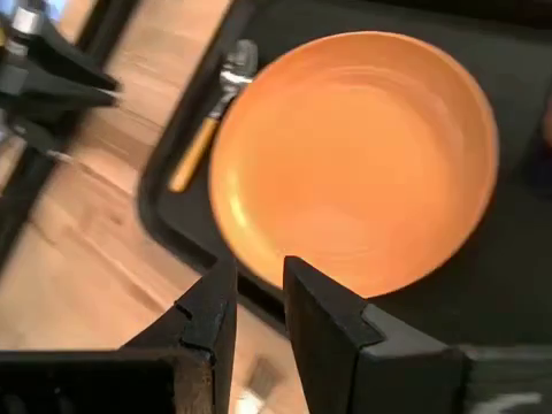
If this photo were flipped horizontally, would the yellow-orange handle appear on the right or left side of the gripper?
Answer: right
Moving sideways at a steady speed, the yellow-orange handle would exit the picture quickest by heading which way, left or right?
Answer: left
